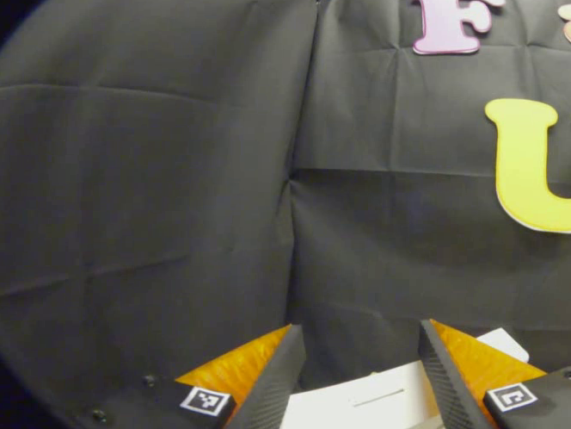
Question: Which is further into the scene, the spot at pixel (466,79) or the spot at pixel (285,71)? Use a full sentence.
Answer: Comparing how far the spot at pixel (466,79) and the spot at pixel (285,71) are from the camera, the farther is the spot at pixel (285,71).

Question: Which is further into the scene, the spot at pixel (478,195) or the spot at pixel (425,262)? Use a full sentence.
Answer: Comparing how far the spot at pixel (478,195) and the spot at pixel (425,262) are from the camera, the farther is the spot at pixel (425,262).

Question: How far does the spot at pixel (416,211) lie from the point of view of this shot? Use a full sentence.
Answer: The spot at pixel (416,211) has a depth from the camera of 58.0 cm.

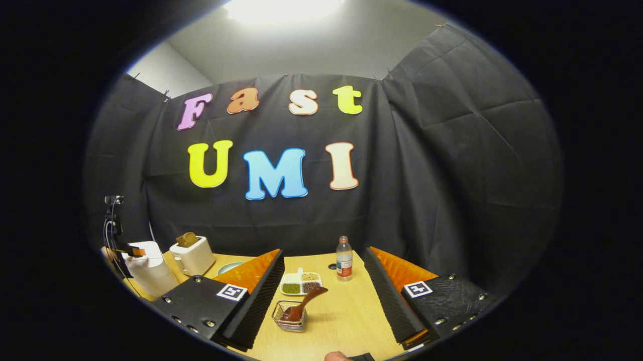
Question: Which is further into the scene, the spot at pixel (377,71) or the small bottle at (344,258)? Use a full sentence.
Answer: Comparing how far the spot at pixel (377,71) and the small bottle at (344,258) are from the camera, the farther is the spot at pixel (377,71).

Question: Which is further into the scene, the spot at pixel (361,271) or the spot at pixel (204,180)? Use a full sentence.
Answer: Comparing how far the spot at pixel (361,271) and the spot at pixel (204,180) are from the camera, the farther is the spot at pixel (204,180).

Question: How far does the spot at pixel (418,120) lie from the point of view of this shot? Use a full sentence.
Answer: The spot at pixel (418,120) has a depth from the camera of 74.6 cm.

